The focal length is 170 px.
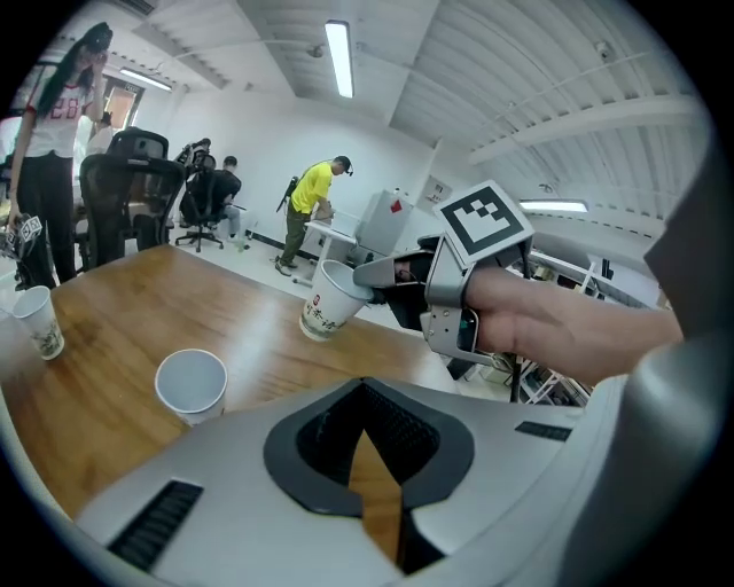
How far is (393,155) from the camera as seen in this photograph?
2.46 m

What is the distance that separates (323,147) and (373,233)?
1.75 m

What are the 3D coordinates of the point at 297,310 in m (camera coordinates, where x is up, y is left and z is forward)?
(-0.058, 0.174, 0.446)

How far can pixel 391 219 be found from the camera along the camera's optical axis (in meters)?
2.35

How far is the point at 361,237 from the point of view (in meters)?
2.40

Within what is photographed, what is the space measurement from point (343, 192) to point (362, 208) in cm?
42.4

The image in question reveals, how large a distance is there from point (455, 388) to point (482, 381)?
2141mm

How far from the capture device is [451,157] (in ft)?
7.74

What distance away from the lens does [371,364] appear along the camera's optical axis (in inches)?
14.90

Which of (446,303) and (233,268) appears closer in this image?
(446,303)

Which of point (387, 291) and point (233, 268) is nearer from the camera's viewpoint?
point (387, 291)

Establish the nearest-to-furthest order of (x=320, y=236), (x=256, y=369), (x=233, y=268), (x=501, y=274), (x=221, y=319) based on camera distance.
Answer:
(x=501, y=274) < (x=256, y=369) < (x=221, y=319) < (x=233, y=268) < (x=320, y=236)

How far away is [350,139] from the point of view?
233.4 cm

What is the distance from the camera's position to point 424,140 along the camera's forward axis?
7.777ft

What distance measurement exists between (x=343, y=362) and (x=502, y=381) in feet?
9.37

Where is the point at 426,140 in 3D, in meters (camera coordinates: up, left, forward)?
(2.595, -1.113, 2.369)

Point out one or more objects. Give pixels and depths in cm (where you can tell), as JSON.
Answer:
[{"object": "open cup", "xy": [192, 384]}, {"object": "table", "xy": [275, 334], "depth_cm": 33.7}]

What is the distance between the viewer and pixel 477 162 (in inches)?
86.16
